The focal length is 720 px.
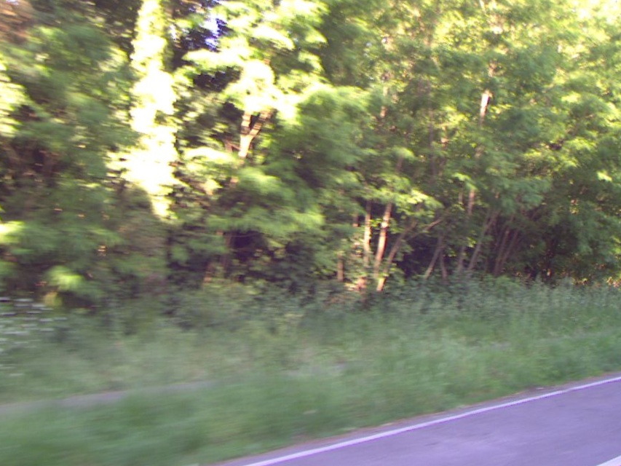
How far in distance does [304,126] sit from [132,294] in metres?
4.68

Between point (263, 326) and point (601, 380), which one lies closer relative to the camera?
point (601, 380)

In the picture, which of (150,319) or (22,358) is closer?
(22,358)

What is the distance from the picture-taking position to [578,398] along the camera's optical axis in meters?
9.16

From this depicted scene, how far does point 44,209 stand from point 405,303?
26.9ft

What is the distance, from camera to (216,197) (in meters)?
16.2

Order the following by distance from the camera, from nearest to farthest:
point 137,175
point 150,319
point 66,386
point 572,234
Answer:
point 66,386 → point 150,319 → point 137,175 → point 572,234

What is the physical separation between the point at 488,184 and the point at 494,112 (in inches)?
70.2

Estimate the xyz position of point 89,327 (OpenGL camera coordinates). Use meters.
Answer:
(-4.03, -1.65, -12.71)

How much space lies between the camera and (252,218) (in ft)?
46.7

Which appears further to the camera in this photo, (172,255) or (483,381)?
(172,255)

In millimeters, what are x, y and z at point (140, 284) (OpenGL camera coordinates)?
(-3429, -985, -14206)

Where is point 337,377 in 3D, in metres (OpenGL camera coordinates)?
(0.27, -1.51, -7.92)

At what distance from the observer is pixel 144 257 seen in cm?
1434

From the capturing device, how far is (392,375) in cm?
877

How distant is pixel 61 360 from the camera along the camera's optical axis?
9.39m

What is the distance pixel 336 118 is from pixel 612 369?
7.69 meters

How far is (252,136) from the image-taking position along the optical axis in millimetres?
17700

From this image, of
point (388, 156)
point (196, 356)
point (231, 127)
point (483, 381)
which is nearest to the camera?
point (483, 381)

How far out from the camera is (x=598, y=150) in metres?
25.0

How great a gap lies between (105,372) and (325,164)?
7402mm

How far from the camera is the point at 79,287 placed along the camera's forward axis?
39.6 feet

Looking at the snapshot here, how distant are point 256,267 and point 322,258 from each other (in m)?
1.63
